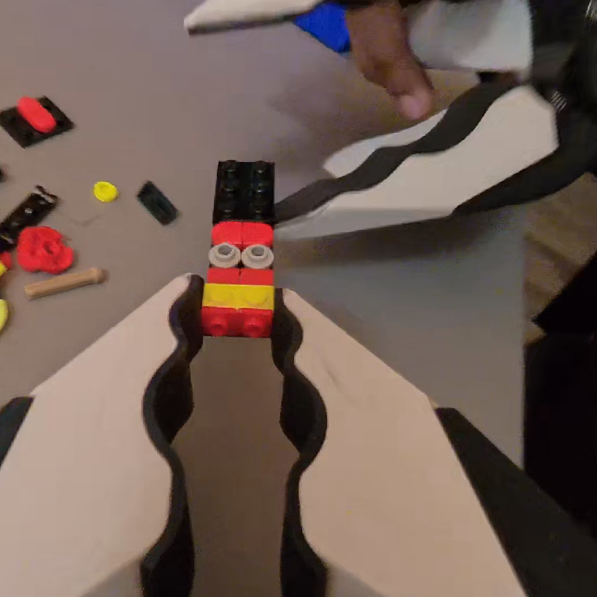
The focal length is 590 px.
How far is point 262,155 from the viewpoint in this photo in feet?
0.913

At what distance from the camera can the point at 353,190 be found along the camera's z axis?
171mm

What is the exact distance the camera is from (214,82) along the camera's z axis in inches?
11.46

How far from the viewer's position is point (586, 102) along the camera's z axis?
0.648 feet

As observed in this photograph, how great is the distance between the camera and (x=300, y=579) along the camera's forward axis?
72 mm

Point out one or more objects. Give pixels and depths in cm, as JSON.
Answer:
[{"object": "grey table", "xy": [115, 25], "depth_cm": 27.8}]

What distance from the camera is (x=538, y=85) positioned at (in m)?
0.195
